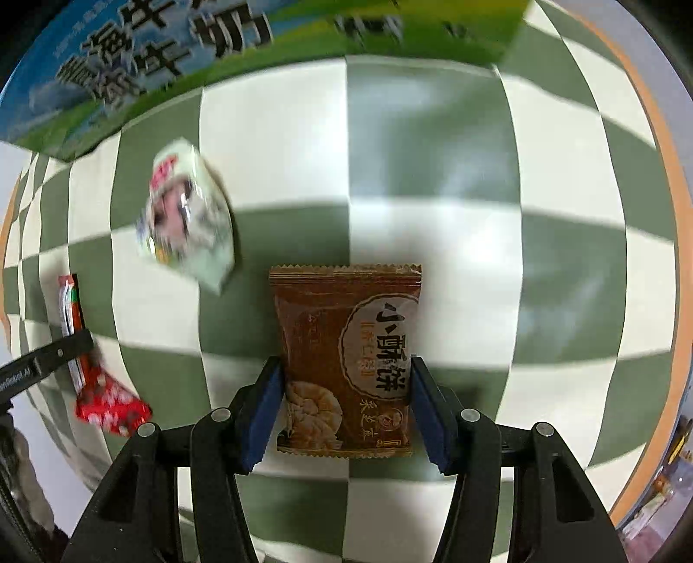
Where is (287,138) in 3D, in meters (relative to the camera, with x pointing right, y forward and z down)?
(-0.026, 0.110, -0.073)

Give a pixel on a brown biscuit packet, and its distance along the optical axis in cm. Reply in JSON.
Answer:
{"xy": [346, 359], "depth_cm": 10.5}

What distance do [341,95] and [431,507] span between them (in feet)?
0.817

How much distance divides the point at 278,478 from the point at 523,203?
211 millimetres

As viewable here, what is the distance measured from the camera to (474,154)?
10.1cm

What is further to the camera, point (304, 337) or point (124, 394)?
point (124, 394)

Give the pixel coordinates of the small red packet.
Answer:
(111, 404)

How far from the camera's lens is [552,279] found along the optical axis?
4.10 inches

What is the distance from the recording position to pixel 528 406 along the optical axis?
11.3cm

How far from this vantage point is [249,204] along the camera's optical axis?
0.117 metres

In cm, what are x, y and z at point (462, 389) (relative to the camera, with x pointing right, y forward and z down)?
(5.9, 11.8, 4.8)

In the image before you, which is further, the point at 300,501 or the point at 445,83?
the point at 300,501

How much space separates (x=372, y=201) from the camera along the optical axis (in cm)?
11.1

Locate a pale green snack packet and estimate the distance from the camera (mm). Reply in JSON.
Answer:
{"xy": [190, 220], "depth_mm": 110}

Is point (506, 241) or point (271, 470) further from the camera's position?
point (271, 470)

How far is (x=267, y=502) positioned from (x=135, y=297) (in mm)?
168

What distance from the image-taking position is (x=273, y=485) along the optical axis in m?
0.143

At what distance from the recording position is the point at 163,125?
0.114 meters

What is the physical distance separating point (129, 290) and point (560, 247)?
0.247 m

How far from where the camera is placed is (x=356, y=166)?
0.109 metres
